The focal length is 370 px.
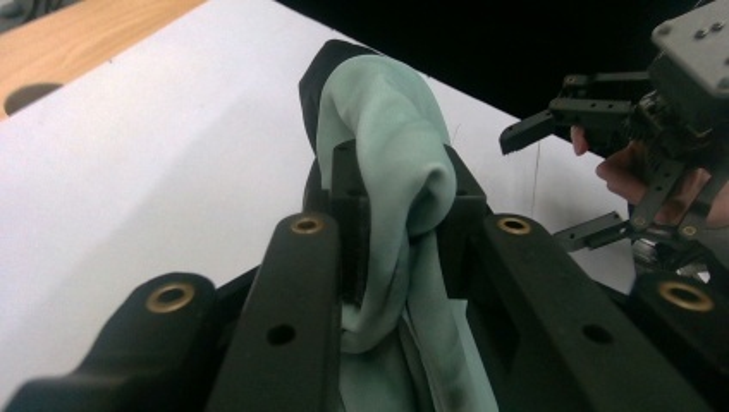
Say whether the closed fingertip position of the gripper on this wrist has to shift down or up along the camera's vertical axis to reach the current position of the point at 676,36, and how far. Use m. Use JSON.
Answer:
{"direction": "up", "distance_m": 0.089}

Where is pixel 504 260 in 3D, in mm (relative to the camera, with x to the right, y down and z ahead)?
(26, 10, 70)

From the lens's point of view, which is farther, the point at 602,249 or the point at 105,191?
the point at 602,249

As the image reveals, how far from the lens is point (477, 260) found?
8.5 cm

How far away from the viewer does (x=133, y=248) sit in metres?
0.229

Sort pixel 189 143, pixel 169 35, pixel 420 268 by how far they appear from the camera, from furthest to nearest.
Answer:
1. pixel 169 35
2. pixel 189 143
3. pixel 420 268

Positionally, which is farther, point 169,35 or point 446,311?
point 169,35

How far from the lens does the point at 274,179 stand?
0.950ft

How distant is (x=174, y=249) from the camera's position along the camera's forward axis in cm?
23.6

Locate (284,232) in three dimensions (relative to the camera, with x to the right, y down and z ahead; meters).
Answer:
(-0.017, 0.005, 0.078)

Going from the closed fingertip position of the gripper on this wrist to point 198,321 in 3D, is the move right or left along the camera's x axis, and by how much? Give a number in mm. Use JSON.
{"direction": "left", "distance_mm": 31}

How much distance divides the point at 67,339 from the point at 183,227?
8.4 centimetres

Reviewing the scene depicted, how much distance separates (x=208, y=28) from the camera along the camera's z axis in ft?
1.258

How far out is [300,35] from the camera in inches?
16.63

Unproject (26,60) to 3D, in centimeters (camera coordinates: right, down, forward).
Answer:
(-29.1, -12.6, 32.0)

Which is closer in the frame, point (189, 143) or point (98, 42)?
point (189, 143)

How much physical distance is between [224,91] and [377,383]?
0.303 m

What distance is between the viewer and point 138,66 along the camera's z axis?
12.74 inches

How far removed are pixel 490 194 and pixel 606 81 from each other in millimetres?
128

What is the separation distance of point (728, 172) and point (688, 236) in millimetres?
42

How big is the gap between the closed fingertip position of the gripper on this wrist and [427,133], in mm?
23

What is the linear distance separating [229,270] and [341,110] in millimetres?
162

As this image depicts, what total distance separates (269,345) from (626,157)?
0.315 m

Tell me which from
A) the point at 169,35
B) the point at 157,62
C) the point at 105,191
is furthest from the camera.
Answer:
the point at 169,35

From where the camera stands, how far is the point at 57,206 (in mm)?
232

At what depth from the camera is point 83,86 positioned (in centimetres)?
29.3

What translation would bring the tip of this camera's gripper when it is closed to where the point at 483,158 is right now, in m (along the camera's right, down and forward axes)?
(0.115, -0.043, 0.268)
